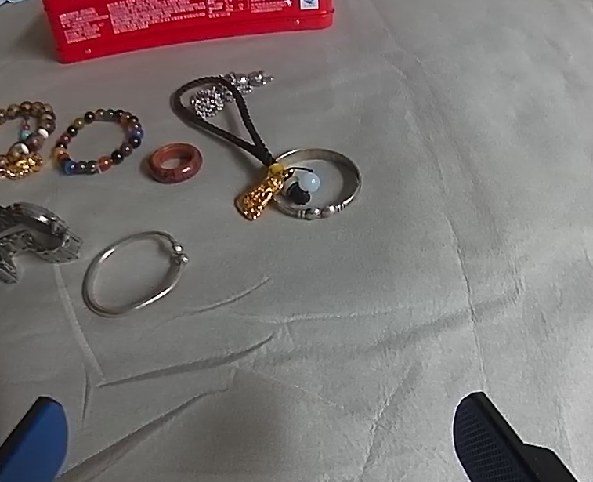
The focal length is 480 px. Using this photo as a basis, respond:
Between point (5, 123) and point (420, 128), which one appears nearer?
point (420, 128)

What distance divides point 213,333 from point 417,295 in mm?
86

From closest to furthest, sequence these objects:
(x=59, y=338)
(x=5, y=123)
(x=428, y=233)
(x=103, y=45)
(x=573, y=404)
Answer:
(x=573, y=404)
(x=59, y=338)
(x=428, y=233)
(x=5, y=123)
(x=103, y=45)

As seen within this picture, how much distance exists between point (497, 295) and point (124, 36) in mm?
345

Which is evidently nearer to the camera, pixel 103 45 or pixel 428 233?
pixel 428 233

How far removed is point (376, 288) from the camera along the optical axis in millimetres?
202

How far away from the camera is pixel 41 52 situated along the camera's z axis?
1.290 feet

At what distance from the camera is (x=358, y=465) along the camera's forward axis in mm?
152

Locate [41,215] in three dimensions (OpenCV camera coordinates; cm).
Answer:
(-12.2, -1.3, 20.7)

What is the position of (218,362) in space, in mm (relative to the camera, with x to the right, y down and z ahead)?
(-30, 47, 179)

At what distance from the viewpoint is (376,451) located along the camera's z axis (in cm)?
15.5

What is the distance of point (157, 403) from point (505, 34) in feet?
1.34

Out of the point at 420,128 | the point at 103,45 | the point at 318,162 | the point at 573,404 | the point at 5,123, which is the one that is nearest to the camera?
the point at 573,404

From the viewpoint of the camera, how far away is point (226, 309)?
0.20 m

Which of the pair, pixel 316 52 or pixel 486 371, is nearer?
pixel 486 371

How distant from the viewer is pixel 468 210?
0.23 m

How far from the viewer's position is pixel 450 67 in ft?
1.09

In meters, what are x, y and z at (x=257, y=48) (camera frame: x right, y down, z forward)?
(-0.029, -0.152, 0.359)

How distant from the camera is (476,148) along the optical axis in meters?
0.27

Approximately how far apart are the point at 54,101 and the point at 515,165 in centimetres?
32.3

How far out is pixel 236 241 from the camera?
221 millimetres

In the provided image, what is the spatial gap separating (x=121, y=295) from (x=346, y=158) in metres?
0.14

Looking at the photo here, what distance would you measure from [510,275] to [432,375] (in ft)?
0.21
